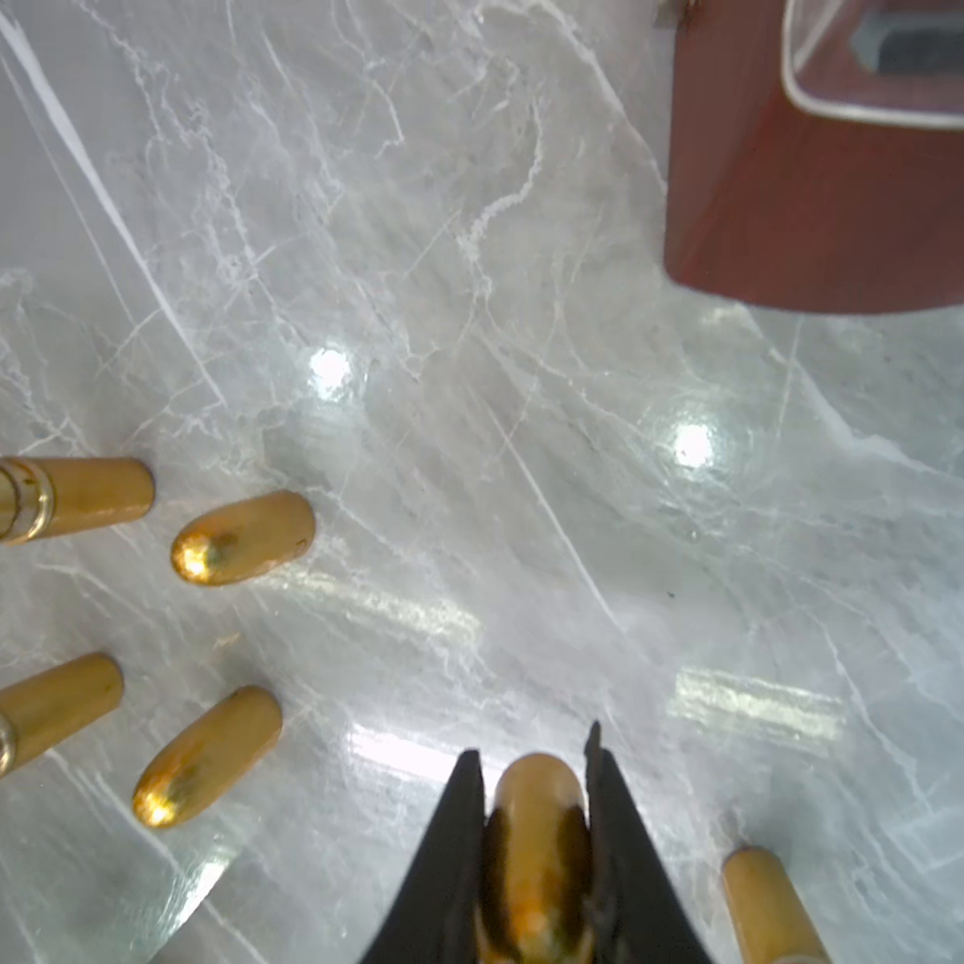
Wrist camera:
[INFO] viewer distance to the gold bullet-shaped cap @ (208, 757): 0.13 m.
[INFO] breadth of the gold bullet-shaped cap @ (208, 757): 0.02 m.
